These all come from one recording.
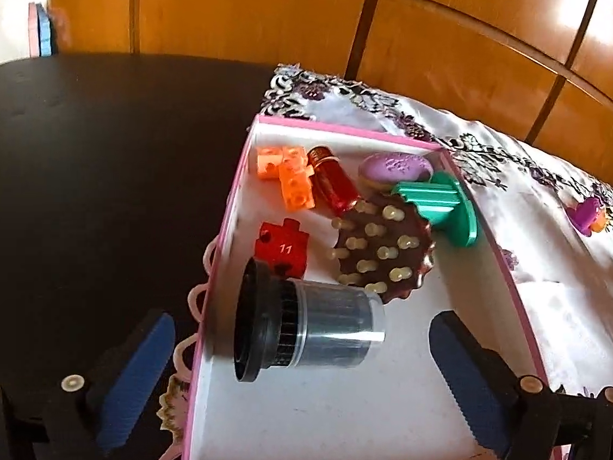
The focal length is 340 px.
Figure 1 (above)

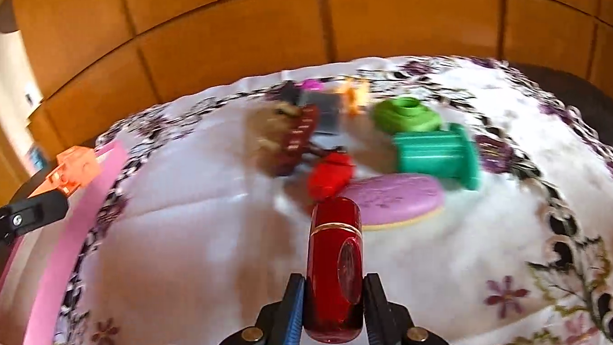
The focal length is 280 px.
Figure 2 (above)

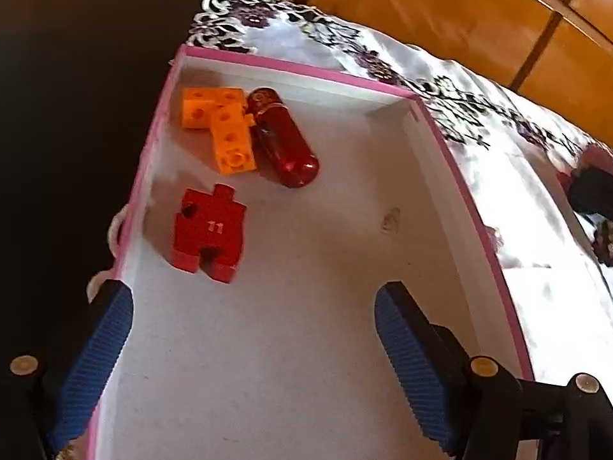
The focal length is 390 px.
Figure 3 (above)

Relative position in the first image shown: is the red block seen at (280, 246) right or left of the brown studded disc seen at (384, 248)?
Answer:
Left.
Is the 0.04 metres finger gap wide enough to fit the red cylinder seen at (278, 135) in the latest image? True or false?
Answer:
True.
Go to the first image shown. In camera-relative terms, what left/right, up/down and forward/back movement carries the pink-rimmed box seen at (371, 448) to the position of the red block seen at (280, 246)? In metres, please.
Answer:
Left by 0.047 metres, up by 0.097 metres, forward by 0.066 metres.
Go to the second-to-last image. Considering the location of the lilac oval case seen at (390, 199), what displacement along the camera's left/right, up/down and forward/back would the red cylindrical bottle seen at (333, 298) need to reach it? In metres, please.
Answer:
Right by 0.035 metres, up by 0.041 metres, forward by 0.061 metres.
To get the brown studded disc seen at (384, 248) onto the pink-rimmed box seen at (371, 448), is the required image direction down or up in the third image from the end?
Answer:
Down.
